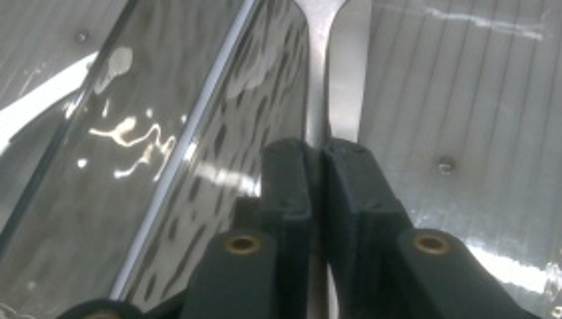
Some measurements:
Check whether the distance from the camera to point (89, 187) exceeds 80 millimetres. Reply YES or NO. YES
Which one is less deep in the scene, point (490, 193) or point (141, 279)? point (141, 279)
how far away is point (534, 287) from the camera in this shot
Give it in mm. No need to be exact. 170 millimetres
